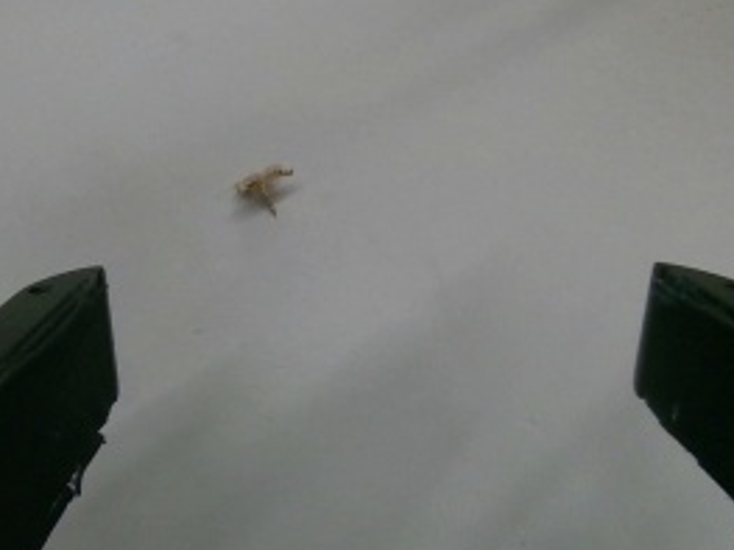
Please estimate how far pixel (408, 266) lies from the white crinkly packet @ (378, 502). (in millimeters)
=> I don't see the white crinkly packet anywhere in the frame.
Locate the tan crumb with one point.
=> (263, 182)
